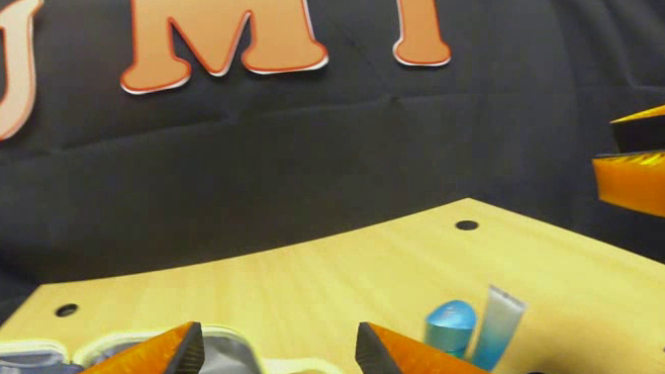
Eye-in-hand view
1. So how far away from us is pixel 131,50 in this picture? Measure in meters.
0.446 meters
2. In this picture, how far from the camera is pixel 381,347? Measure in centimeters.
12.0 centimeters
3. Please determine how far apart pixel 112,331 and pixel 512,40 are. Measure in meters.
1.197 meters
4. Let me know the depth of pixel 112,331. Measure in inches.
15.1 inches
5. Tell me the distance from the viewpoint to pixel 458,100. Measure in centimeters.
73.8 centimeters
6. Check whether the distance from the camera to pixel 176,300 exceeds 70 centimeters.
no
